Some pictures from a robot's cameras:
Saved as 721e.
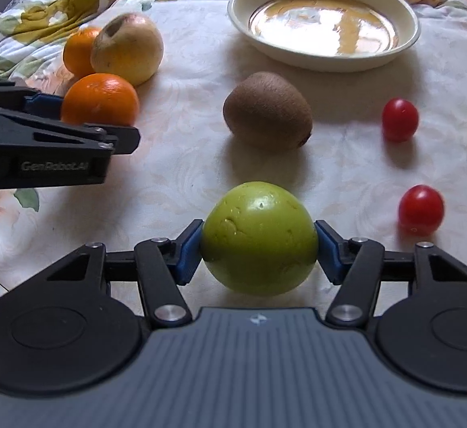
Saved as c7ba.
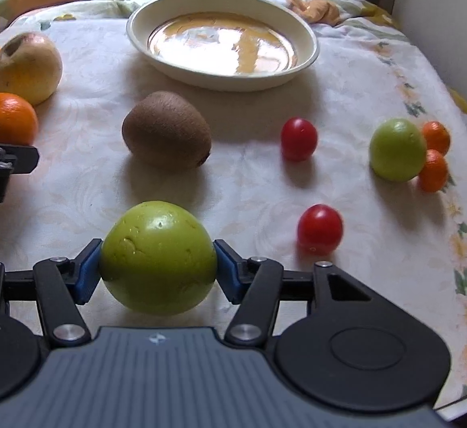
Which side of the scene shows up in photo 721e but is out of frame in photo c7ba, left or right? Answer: left
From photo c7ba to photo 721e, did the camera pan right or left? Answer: left
